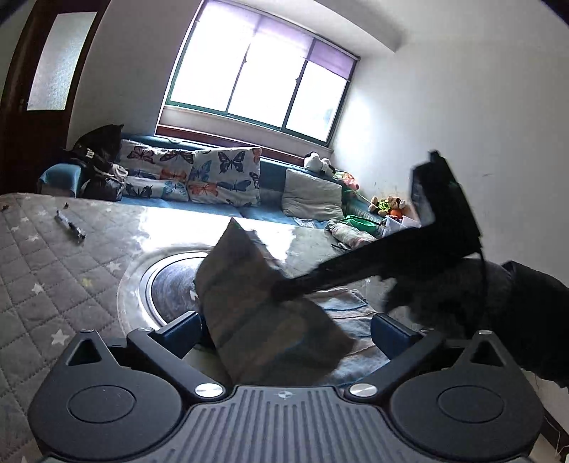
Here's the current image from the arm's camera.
i need the depth for the point at (372, 171)
Tell me briefly. I'd estimate 2.59 metres.
How far off is the point at (291, 217) from whoever took this picture? Tell me briefly. I'd say 2.14 metres.
So how far away from us is the point at (414, 52) in this picture? Tell me briefly. That's 1.98 metres.
What is the depth value of the point at (367, 120)? Tell me briefly. Roughly 2.65 metres from the viewpoint.
Could you tell me how far apart the point at (414, 52) and the point at (291, 217) really are? Tell me briefly. 2.27 metres or so.
How far off is the point at (338, 293) from whoever took this picture? Tell me briefly. The camera is 0.45 metres from the point at (338, 293).
